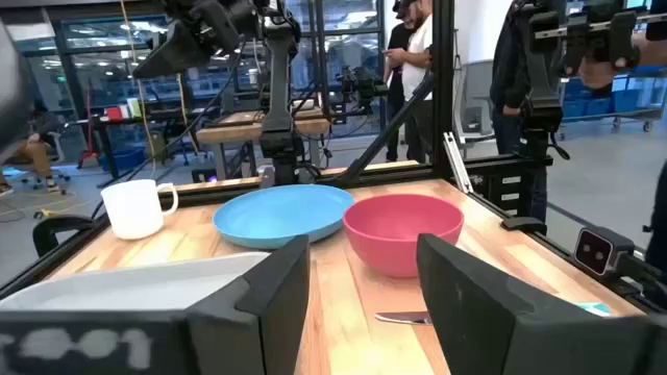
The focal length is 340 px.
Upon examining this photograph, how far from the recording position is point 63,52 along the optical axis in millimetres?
3755

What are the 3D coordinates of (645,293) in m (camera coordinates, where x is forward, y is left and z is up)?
(0.359, -0.332, -0.110)

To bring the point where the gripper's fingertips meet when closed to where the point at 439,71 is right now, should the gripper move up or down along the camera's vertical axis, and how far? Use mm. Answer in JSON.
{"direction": "up", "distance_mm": 286}

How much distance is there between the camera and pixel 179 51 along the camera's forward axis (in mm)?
436

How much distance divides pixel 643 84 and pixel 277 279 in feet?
18.561

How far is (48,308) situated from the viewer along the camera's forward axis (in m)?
0.401

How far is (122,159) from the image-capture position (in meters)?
3.744

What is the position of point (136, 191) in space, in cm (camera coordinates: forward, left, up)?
(58.4, 34.9, 0.0)

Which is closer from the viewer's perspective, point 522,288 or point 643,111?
point 522,288

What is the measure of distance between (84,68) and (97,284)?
4.471m

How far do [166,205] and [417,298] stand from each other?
608mm

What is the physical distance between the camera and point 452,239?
1.298 ft

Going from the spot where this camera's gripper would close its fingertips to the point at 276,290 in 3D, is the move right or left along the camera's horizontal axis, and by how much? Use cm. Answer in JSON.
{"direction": "left", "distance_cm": 2.2}

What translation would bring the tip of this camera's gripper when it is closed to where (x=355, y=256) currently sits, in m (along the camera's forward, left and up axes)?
(0.393, -0.019, -0.079)

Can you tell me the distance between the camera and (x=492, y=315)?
2.58 inches

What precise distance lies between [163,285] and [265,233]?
187 millimetres

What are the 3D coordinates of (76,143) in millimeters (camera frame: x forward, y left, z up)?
(3847, 2994, 550)

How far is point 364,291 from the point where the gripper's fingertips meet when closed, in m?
0.330

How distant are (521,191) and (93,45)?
4622 millimetres

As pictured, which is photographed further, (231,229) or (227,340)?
(231,229)

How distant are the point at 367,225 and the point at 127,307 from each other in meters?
0.325

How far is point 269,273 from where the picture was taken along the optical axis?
0.249 ft

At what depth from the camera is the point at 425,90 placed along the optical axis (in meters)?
0.769

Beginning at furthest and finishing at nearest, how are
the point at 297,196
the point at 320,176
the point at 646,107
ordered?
the point at 646,107 > the point at 320,176 > the point at 297,196

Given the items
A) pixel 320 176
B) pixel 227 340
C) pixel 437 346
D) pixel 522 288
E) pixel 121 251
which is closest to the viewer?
pixel 227 340

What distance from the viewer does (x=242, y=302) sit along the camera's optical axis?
63 millimetres

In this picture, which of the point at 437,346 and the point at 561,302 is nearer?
the point at 561,302
